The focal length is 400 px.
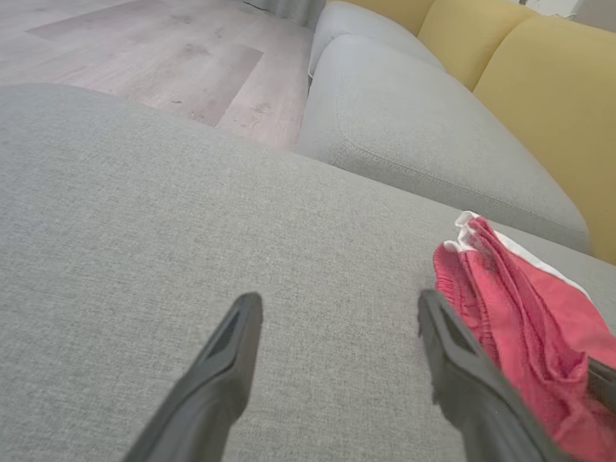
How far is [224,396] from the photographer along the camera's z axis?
0.248 feet

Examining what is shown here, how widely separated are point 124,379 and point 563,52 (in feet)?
4.41

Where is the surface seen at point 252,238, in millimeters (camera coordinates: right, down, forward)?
(-39, 6, 283)

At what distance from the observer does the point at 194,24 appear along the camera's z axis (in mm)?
2263

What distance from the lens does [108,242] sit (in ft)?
0.80

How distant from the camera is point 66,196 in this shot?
268 millimetres

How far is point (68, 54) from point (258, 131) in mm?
676

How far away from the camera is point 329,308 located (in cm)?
24.9

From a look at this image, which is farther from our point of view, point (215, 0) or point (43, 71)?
point (215, 0)

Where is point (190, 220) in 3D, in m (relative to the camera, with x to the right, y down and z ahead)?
(-0.081, -0.006, 0.280)

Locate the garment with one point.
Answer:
(539,333)

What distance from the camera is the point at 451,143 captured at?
0.73 metres

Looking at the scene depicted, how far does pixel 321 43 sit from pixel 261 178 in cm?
170.9

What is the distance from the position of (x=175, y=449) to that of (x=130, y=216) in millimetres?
230

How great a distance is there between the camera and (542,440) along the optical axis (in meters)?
0.06

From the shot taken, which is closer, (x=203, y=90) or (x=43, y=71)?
(x=43, y=71)

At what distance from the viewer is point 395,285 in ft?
0.94

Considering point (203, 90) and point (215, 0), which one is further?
point (215, 0)
